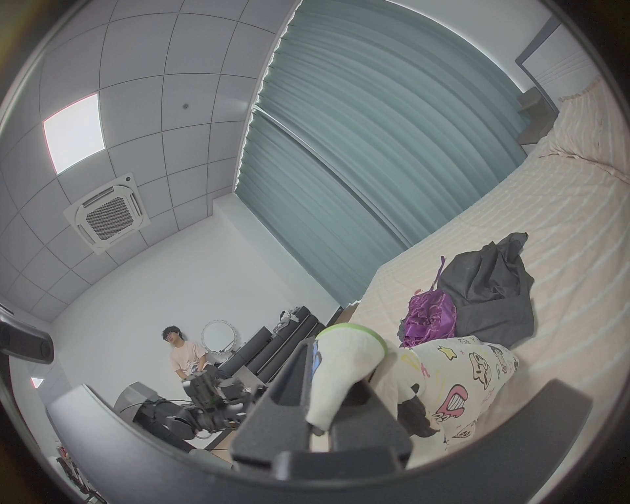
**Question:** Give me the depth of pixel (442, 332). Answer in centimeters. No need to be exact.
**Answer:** 36

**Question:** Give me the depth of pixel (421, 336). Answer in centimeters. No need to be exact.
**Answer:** 44

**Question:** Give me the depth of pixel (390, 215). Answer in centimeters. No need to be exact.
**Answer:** 157

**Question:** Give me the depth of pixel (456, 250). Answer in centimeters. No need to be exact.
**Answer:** 71

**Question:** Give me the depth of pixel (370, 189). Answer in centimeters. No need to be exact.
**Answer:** 156

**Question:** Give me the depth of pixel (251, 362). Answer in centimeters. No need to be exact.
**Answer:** 184

